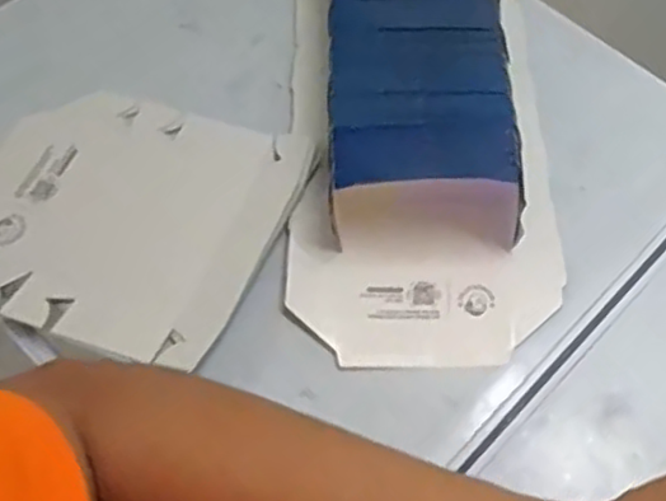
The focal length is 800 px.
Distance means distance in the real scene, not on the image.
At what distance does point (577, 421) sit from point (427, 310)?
0.19 meters

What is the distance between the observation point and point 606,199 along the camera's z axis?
0.86 meters

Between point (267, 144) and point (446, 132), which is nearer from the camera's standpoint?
point (446, 132)

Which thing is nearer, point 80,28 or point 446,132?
point 446,132

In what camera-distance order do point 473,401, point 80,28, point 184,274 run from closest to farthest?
point 473,401 < point 184,274 < point 80,28

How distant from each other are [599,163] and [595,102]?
8.6 centimetres

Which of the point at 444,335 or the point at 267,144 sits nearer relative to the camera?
the point at 444,335

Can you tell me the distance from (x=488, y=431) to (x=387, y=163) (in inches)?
10.94

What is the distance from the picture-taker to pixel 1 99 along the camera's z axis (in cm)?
112.0

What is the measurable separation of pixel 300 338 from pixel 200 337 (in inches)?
3.87

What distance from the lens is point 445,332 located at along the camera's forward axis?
80.8 centimetres

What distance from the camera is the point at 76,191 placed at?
0.94 m

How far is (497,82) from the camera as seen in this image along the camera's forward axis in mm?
804

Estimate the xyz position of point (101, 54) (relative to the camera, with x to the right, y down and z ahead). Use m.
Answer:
(-0.305, -0.268, 1.138)

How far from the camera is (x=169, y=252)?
0.88m

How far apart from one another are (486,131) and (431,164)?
6.5 centimetres

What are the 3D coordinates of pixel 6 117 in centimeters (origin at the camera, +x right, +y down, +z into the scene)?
(-41.8, -17.8, 113.6)

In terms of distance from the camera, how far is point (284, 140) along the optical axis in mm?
917

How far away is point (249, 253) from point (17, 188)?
0.871 feet

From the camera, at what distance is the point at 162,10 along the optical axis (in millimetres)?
1150

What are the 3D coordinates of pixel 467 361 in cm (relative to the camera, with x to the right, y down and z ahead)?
(13.5, 11.1, 79.2)

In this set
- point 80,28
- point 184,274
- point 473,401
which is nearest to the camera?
point 473,401

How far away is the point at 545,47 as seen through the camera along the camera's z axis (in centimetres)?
93.4
